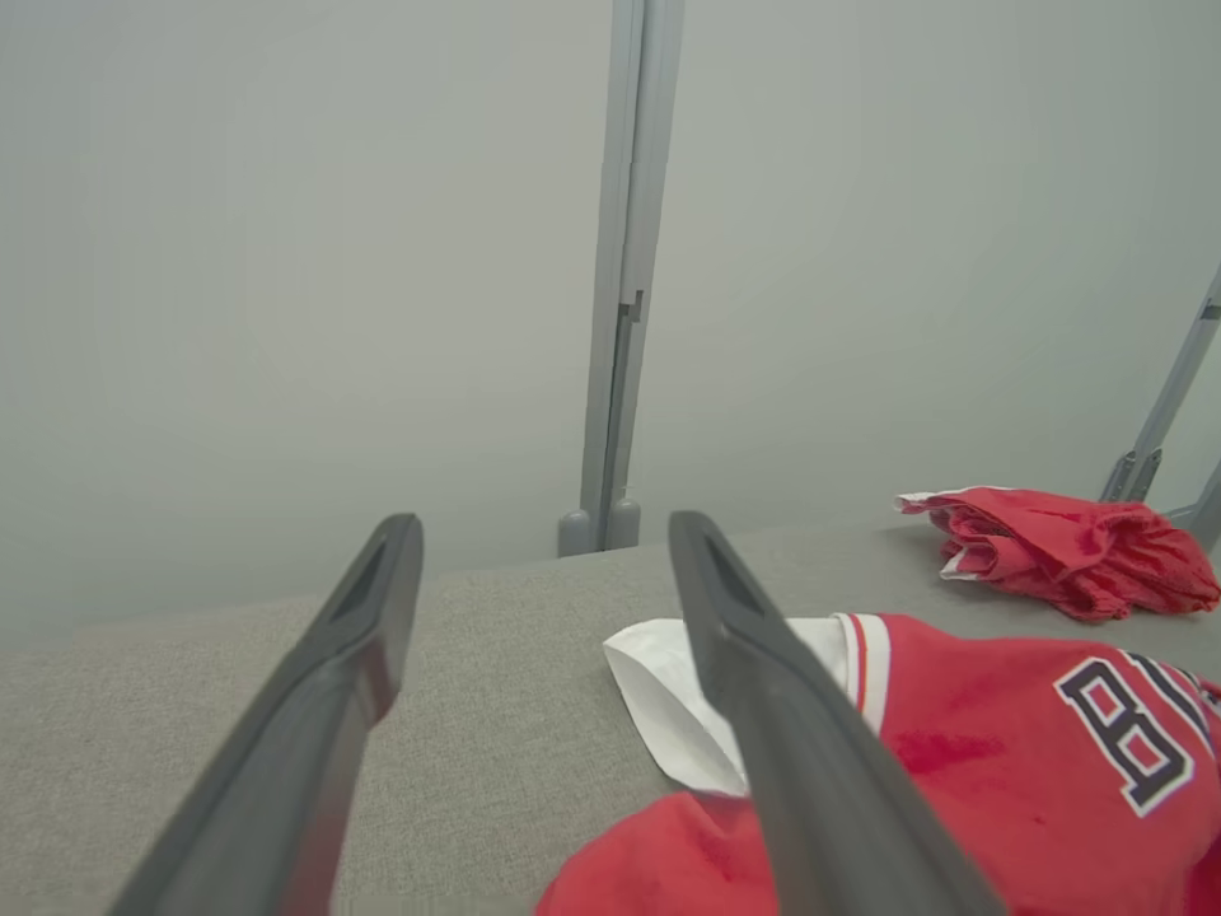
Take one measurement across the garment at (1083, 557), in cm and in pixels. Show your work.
Real span ≈ 17.0 cm
Edges: (947, 542), (1212, 573)
Apparent span = √((1212 - 947)² + (573 - 542)²) = 267 px
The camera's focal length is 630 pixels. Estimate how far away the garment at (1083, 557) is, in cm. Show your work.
Depth = focal length · real span / apparent span = 630 · 17.0 / 267 = 40.1 cm
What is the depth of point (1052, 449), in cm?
103.0
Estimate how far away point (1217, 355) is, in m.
1.000
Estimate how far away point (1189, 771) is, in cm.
20.6
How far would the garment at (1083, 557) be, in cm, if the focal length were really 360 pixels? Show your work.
Depth = focal length · real span / apparent span = 360 · 17.0 / 267 = 22.9 cm
